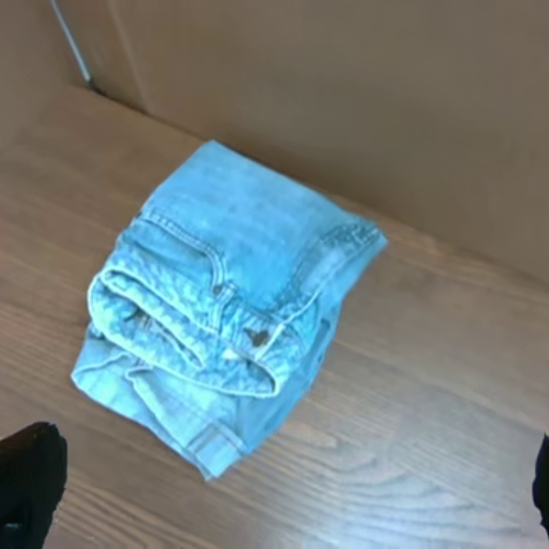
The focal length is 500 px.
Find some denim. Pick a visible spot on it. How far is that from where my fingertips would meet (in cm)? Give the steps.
Where the fingertips would meet: at (298, 451), depth ≈ 9.5 cm
Denim: at (243, 256), depth ≈ 47.4 cm
Forward = object depth − fingertip depth = 47.4 − 9.5 = 37.9 cm
Right of the fingertips ≈ -5.7 cm
Down from the fingertips ≈ -5.2 cm
Straight-line distance = √(forward² + right² + down²) = √(37.9² + (-5.7)² + (-5.2)²) = 38.7 cm
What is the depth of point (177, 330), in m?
0.426
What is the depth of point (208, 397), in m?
0.432
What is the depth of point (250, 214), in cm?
49.0
